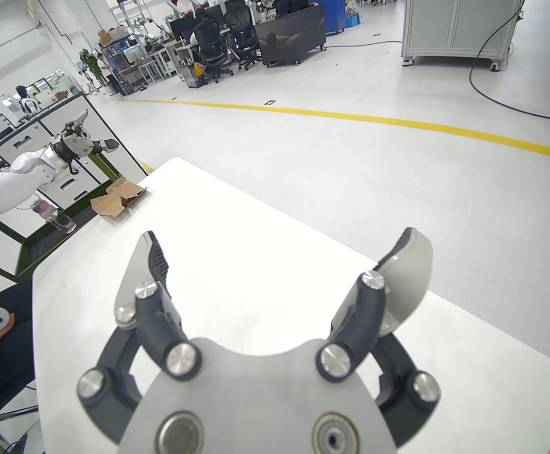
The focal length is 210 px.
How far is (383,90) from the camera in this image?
2.00m

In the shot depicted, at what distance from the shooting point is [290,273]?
1.155 feet

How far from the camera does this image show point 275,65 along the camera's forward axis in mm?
3285

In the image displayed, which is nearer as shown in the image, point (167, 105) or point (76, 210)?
point (76, 210)

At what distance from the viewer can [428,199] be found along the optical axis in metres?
1.07

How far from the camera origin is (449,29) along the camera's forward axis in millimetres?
1838

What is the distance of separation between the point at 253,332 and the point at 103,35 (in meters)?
4.54

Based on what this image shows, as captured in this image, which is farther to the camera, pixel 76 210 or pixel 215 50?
pixel 215 50

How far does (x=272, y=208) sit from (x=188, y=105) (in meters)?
2.91

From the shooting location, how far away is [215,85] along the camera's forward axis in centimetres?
314.6

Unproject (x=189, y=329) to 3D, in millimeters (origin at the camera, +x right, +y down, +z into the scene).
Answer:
(-139, 194, 336)

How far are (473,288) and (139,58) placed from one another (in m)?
4.61

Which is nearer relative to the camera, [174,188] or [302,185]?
[174,188]

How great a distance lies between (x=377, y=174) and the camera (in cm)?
128.7

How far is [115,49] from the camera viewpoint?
288.8 centimetres

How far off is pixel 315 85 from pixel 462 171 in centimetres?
197.6

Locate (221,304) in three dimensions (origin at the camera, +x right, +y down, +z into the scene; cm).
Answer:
(-8.7, 15.5, 35.0)
